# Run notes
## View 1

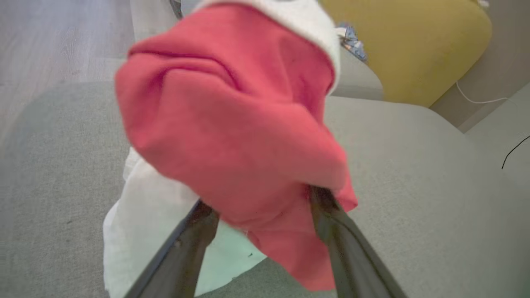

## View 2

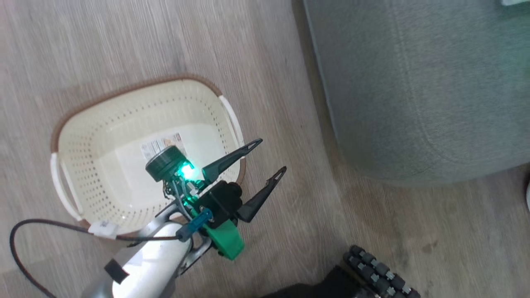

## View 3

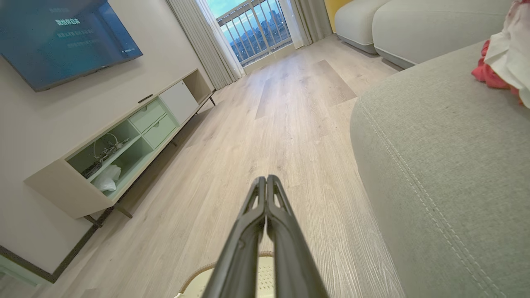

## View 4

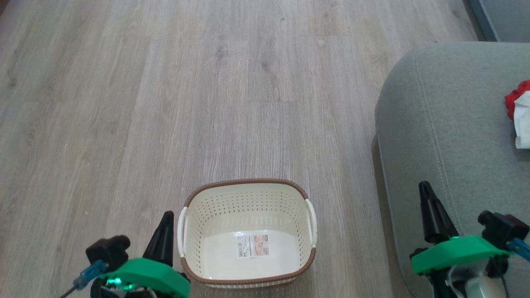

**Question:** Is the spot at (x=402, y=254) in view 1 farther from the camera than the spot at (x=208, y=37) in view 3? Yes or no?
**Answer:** no

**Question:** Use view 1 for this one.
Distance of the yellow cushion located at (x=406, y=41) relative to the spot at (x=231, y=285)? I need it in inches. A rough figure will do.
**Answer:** 36 inches

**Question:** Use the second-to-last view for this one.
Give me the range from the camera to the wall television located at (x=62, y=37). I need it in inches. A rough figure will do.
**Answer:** 56 inches

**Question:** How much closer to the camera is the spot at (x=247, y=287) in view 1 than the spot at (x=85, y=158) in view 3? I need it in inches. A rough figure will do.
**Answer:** 44 inches

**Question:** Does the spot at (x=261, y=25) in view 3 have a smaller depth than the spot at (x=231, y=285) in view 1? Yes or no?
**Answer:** no

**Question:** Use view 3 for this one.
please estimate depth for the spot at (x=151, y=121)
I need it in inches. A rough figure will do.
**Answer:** 63 inches

